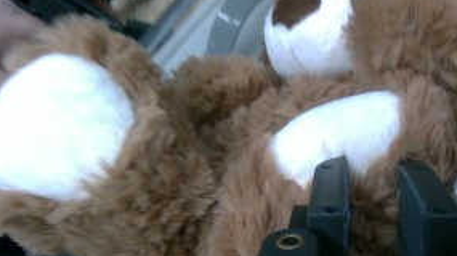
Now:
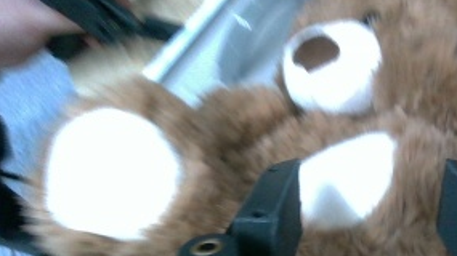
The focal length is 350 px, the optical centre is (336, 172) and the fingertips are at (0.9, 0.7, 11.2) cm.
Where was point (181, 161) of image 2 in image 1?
[131, 106]
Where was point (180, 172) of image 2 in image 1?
[129, 117]
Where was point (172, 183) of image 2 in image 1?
[118, 129]
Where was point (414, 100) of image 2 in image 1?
[393, 57]
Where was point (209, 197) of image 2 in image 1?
[164, 145]
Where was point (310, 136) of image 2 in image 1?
[288, 102]
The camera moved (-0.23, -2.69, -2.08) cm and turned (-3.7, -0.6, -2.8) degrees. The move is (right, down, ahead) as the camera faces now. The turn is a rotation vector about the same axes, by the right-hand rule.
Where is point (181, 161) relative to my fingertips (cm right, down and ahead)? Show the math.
Match in image 1: (131, 106)
Lens distortion: small
Corrected for the turn = (131, 106) rotated by (3.7, 0.6, 2.8) degrees = (137, 73)
Disparity in y = 73 - 161 = -88 px
Pixels from centre = 73 - 172 = -99 px
Depth = (focal length × move down - pixels from centre × move ahead) / disparity = (350 × (-2.69) - (-99) × (-2.08)) / (-88) = (-941.5 - 205.92) / (-88) = -1147.42 / (-88) = 13.0 cm
Right of the camera = (x - centre x) × depth / focal length = (181 - 336) × 13.0 / 350 = -5.8 cm
Down from the camera = (y - centre y) × depth / focal length = (161 - 172) × 13.0 / 350 = -0.4 cm
From the fingertips = (right, down, depth) - fingertips = (-5.8, -0.4, 13.0) - (0.9, 0.7, 11.2) = (-6.7, -1.1, 1.8) cm
Between the fingers? no
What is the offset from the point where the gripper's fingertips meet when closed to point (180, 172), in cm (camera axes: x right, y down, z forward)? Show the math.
Match in image 1: (129, 117)
Lens distortion: small
Corrected for the turn = (129, 117) rotated by (3.7, 0.6, 2.8) degrees = (135, 84)
Disparity in y = 84 - 172 = -88 px
Pixels from centre = 84 - 172 = -88 px
Depth = (focal length × move down - pixels from centre × move ahead) / disparity = (350 × (-2.69) - (-88) × (-2.08)) / (-88) = (-941.5 - 183.04) / (-88) = -1124.54 / (-88) = 12.8 cm
Right of the camera = (x - centre x) × depth / focal length = (180 - 336) × 12.8 / 350 = -5.7 cm
Down from the camera = (y - centre y) × depth / focal length = (172 - 172) × 12.8 / 350 = 0.0 cm
From the fingertips = (right, down, depth) - fingertips = (-5.7, 0.0, 12.8) - (0.9, 0.7, 11.2) = (-6.6, -0.7, 1.6) cm
Between the fingers? no
